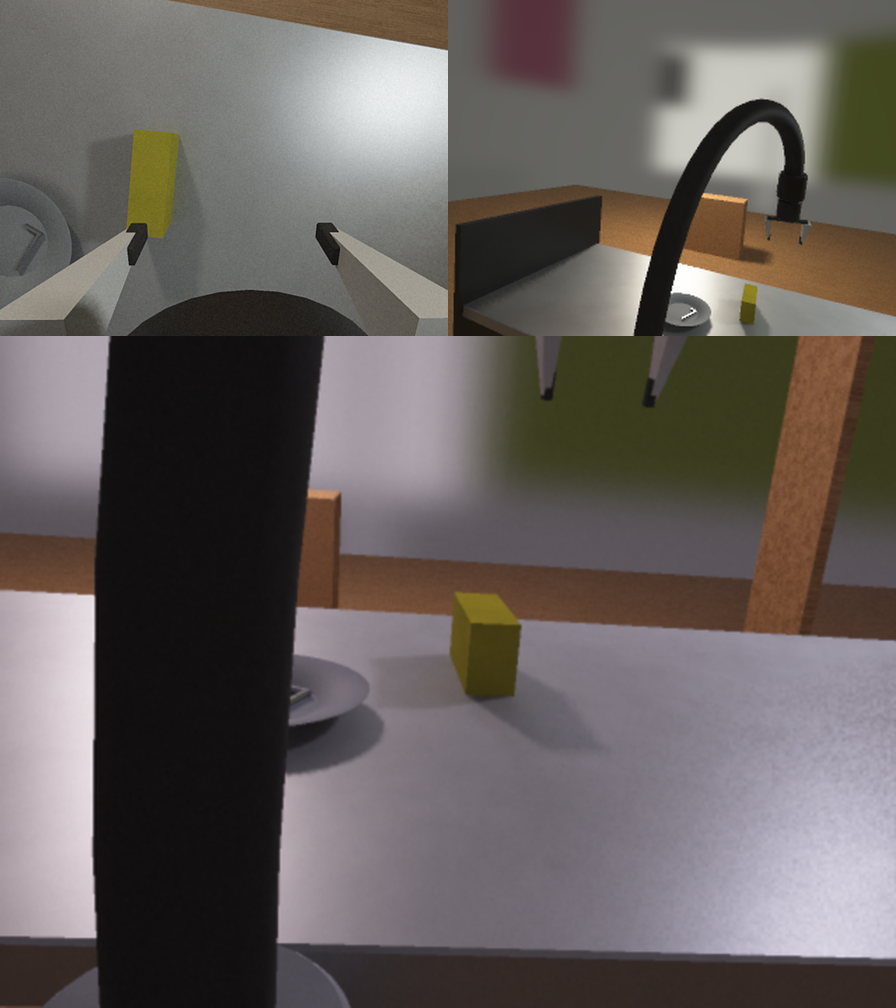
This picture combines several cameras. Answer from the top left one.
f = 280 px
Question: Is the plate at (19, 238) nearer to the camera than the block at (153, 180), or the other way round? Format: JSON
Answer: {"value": "block"}

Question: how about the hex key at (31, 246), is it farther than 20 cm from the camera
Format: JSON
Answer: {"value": true}

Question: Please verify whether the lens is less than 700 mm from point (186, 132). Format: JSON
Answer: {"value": true}

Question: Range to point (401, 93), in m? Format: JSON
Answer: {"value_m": 0.323}

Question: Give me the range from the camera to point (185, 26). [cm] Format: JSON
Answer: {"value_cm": 31.0}

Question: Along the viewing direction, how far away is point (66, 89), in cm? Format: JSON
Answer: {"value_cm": 31.3}

